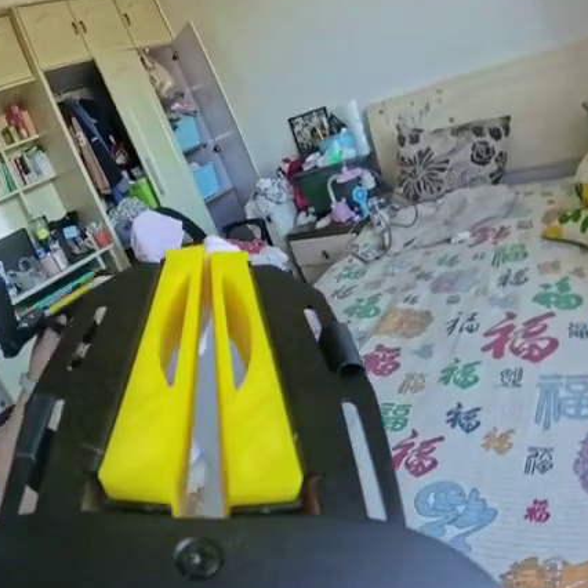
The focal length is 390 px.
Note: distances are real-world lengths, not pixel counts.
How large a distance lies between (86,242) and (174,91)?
1498 mm

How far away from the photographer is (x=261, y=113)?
2.767 metres

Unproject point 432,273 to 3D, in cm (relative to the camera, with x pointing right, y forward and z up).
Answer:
(56.6, 155.0, 7.3)

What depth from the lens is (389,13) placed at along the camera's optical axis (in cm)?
197.2

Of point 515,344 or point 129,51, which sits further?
point 129,51

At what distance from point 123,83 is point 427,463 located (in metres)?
2.976

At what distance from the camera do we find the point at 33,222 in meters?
2.431

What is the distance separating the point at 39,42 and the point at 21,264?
5.289ft

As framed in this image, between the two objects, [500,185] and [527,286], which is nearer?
[527,286]

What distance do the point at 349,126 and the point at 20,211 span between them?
250.9cm

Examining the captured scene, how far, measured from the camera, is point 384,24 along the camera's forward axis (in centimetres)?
202.9

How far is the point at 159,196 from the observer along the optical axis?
2.741 metres

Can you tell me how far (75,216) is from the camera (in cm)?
263.2

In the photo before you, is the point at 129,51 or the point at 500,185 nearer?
the point at 500,185

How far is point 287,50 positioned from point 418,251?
1722 mm

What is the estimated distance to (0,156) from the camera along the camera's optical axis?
7.141 ft

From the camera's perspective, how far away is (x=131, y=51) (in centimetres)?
244.6

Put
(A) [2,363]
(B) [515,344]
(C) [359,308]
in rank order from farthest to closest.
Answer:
1. (A) [2,363]
2. (C) [359,308]
3. (B) [515,344]

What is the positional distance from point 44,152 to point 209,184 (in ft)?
4.636

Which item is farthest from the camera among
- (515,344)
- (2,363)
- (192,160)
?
(192,160)

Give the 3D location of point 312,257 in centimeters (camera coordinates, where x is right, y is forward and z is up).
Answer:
(12.3, 250.6, 23.3)

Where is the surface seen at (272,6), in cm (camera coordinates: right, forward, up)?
(-5.8, 224.3, 198.1)

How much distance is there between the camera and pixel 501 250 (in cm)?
149.3
